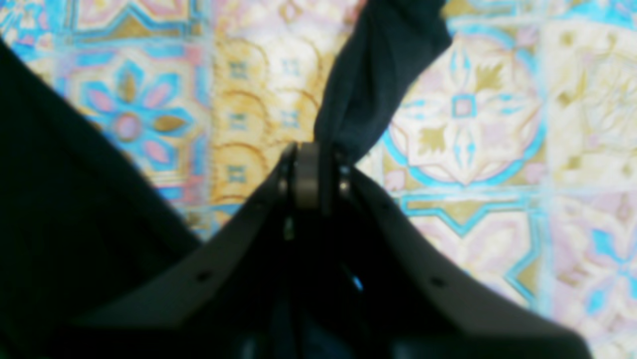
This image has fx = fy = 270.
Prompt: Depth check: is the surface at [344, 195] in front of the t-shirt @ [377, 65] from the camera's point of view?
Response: Yep

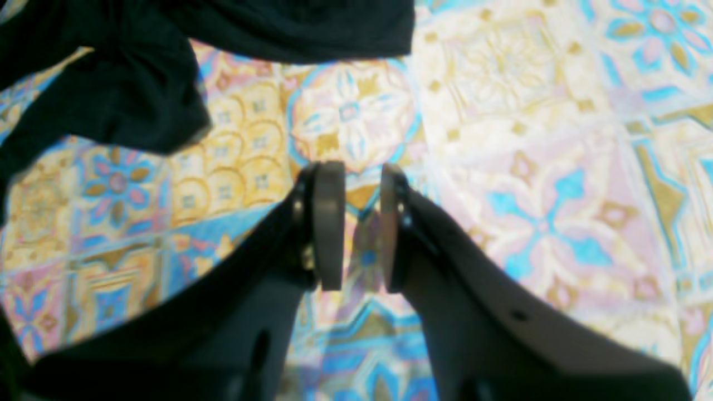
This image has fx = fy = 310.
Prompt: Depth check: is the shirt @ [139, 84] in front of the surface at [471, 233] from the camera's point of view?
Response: Nope

